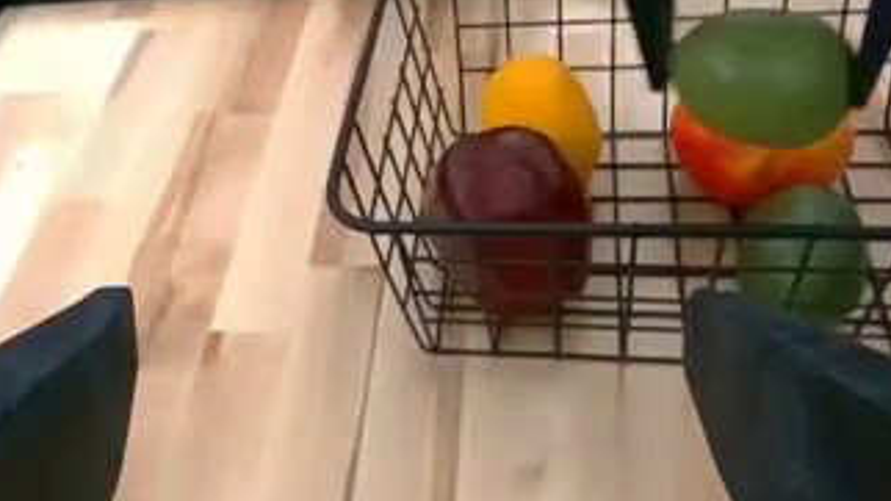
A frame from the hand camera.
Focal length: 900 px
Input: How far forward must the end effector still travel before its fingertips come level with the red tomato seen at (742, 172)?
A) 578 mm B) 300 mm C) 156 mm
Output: B
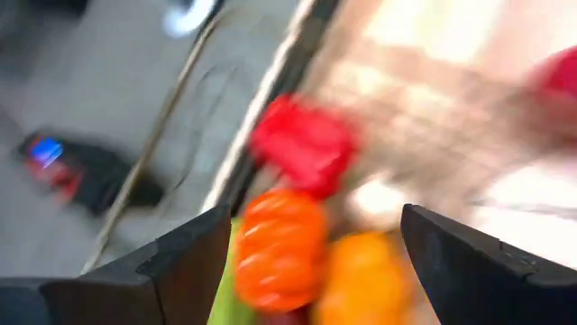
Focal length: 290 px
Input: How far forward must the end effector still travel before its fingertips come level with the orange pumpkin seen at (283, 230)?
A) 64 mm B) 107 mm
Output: A
